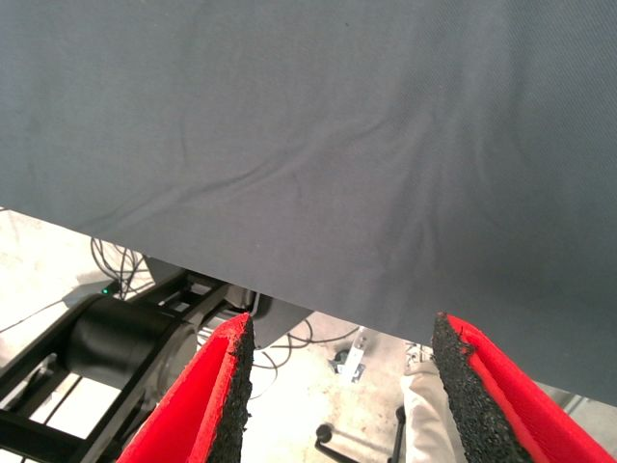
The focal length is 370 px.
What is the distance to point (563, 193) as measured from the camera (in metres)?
0.199

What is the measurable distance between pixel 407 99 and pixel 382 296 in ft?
0.410

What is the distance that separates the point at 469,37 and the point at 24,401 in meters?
0.641

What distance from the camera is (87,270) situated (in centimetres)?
167.3

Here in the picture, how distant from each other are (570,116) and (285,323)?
948mm

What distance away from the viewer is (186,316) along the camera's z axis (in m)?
0.635

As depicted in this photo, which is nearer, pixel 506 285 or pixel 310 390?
pixel 506 285

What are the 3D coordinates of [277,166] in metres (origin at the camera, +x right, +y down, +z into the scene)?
(-0.021, -0.044, 0.230)

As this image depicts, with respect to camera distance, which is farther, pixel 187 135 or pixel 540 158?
pixel 187 135

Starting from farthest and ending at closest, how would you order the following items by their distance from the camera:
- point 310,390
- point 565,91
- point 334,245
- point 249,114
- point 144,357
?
point 310,390 → point 144,357 → point 334,245 → point 249,114 → point 565,91

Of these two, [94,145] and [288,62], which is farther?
[94,145]

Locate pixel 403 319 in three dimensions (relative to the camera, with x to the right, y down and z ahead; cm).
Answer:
(6.3, 5.6, 25.4)

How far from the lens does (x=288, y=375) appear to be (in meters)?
1.641

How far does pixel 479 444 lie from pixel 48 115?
302 mm

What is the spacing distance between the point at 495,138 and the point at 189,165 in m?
0.183

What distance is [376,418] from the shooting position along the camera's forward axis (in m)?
1.633

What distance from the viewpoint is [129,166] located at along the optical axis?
0.252 meters

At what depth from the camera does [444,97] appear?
0.194 metres

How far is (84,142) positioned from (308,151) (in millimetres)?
156

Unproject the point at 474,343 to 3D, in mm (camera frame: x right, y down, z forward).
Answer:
(36, 23, 82)

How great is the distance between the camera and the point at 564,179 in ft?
0.645

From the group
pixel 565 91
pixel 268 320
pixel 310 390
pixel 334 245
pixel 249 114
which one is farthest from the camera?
pixel 310 390

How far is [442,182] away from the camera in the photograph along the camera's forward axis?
212mm
